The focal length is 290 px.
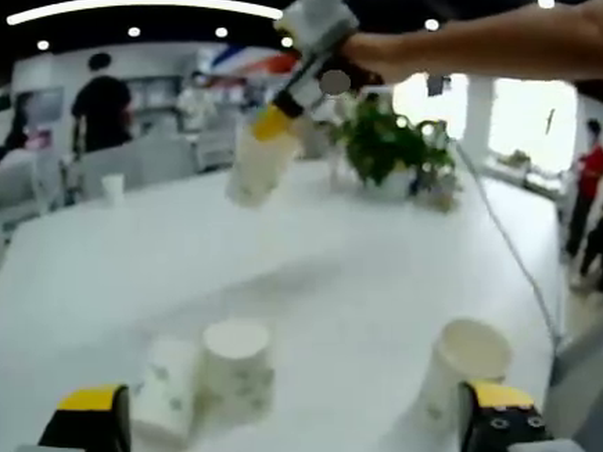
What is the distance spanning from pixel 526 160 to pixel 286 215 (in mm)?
4214

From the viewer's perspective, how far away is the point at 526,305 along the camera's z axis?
15.74 inches

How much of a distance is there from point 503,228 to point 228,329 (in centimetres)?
90.0

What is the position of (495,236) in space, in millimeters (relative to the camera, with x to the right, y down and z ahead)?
(545, 13, 703)

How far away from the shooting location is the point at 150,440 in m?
0.183

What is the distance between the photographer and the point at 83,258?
1.570ft

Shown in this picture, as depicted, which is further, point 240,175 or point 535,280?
point 535,280

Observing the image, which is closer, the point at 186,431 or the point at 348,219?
the point at 186,431

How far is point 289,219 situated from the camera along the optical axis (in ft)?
2.300

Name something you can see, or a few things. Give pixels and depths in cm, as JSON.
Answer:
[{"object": "green plant", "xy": [388, 143], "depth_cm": 78.9}, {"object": "tipped cup", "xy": [168, 393], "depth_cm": 19.0}, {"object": "held cup", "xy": [259, 168], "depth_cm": 30.5}, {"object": "big white table", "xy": [368, 337], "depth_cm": 33.7}]

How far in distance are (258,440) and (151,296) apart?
0.275m

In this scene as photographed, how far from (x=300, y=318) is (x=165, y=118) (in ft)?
16.475

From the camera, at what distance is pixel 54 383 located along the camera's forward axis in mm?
208

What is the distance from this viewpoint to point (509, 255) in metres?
0.588

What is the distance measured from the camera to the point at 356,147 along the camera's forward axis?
2.868 ft

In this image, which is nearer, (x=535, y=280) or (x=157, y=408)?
(x=157, y=408)

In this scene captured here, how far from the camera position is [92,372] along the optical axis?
23.9 centimetres

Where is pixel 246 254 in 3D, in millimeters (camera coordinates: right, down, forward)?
(-99, 50, 525)
